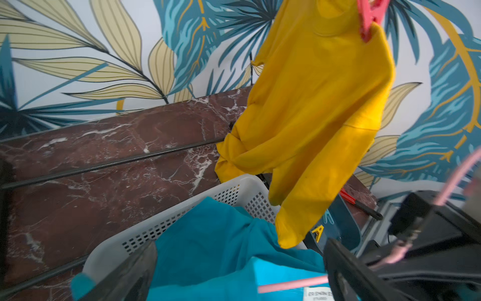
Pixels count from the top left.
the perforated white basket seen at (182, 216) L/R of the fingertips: left
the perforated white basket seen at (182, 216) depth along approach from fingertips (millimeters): 169
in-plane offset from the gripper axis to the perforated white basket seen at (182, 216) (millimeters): 109 left; 160 down
